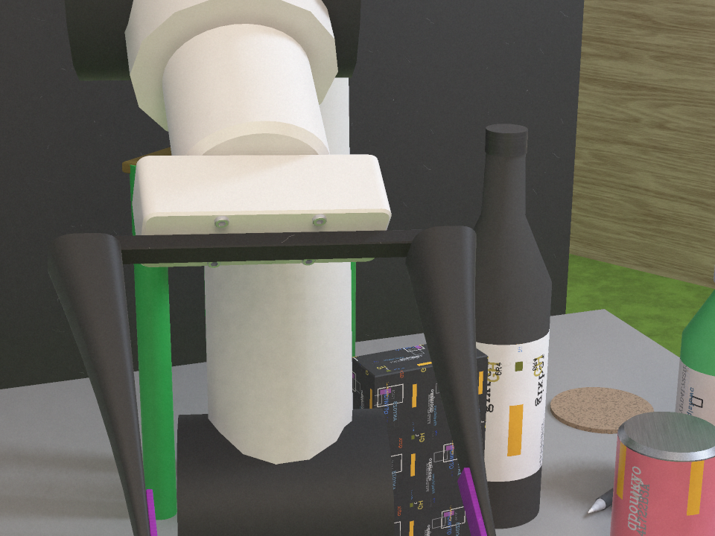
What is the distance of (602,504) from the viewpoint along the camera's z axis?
107.8cm

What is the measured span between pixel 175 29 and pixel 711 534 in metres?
0.613

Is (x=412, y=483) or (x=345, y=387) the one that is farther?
(x=412, y=483)

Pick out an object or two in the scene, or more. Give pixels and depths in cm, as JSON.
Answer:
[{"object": "bottle", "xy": [511, 330], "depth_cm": 100.4}]

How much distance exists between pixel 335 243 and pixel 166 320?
553mm

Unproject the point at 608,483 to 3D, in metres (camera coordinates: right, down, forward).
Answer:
(0.203, 0.174, 1.127)

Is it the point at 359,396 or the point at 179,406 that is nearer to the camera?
the point at 359,396

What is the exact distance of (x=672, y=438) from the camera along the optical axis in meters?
0.955

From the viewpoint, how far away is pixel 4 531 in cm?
104.7

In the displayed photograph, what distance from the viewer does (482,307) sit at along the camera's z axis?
1.001 meters

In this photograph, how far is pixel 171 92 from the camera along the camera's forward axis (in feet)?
1.666

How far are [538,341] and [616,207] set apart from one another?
3.430m

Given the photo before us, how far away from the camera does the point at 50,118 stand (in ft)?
4.392

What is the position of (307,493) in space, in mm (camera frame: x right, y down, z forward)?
(-26, 117, 724)

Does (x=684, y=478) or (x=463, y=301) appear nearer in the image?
(x=463, y=301)

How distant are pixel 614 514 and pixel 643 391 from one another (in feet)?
1.107

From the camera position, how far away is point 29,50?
4.306ft

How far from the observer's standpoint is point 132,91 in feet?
4.458
